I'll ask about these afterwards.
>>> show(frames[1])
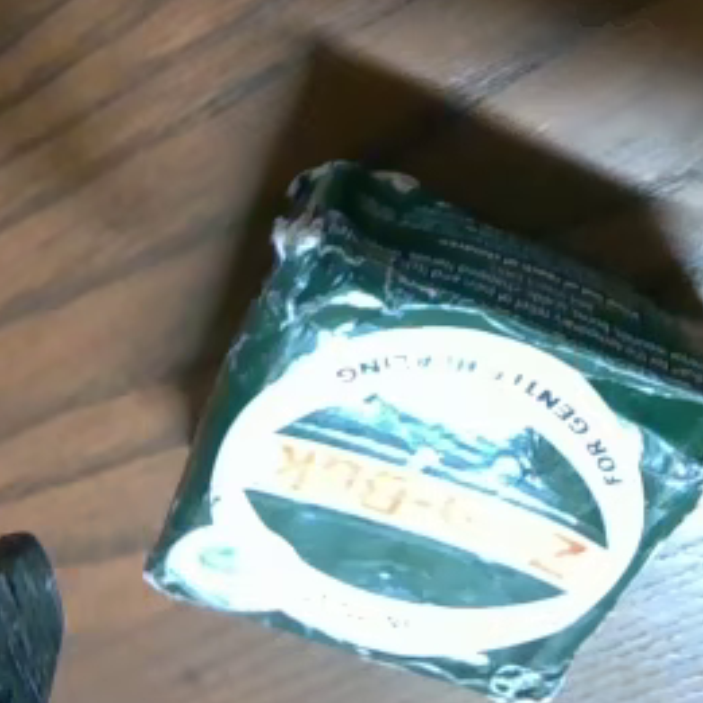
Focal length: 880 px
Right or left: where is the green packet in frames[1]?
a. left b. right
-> b. right
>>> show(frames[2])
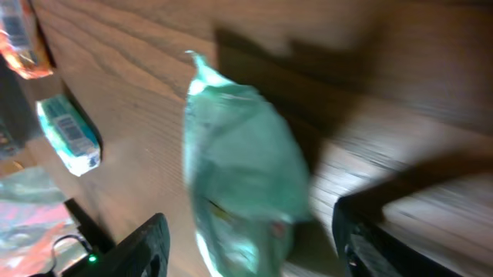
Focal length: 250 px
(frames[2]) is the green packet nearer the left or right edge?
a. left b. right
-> a. left
